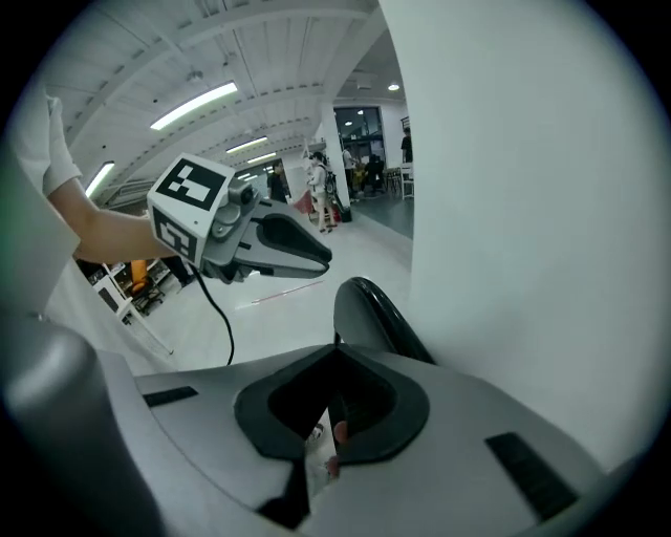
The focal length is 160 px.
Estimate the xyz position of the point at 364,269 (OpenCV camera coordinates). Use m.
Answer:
(0.311, 0.017, 1.886)

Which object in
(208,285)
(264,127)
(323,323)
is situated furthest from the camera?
(264,127)

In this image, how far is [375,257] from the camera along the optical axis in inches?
81.01

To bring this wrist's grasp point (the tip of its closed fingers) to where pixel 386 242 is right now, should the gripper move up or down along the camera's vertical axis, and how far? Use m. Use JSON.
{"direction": "up", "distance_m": 0.423}

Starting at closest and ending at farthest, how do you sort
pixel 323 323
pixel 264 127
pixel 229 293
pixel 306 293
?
pixel 323 323 < pixel 306 293 < pixel 229 293 < pixel 264 127

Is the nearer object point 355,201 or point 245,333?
point 245,333

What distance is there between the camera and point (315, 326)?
132.4cm

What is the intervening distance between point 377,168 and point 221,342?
203.76 inches

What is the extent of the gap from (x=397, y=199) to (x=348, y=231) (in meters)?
1.602

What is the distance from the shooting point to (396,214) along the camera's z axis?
2541 millimetres

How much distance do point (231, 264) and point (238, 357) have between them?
1502 mm

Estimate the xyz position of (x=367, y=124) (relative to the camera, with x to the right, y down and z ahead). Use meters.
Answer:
(1.160, -5.743, 5.007)

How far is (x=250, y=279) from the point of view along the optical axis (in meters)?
2.196

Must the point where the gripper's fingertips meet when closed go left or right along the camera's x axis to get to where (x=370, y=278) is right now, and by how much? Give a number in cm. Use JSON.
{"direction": "right", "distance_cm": 36.1}

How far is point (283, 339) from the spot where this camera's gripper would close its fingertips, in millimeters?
1366

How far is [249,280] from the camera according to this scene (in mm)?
2187

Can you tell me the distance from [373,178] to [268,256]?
5067 mm

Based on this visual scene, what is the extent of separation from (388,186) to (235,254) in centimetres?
569.4

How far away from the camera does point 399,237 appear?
190.7 centimetres

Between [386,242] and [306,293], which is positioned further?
[386,242]

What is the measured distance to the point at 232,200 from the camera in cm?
13.0

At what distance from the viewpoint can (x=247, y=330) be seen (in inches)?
54.73

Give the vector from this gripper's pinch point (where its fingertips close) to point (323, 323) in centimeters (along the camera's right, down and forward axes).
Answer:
(-12.4, 43.6, 122.8)

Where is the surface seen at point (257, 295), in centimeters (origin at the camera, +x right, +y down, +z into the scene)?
(-101.6, 34.7, 184.3)

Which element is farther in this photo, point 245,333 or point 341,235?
point 341,235

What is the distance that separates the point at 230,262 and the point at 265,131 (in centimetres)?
545.3

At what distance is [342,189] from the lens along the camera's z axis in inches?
135.81
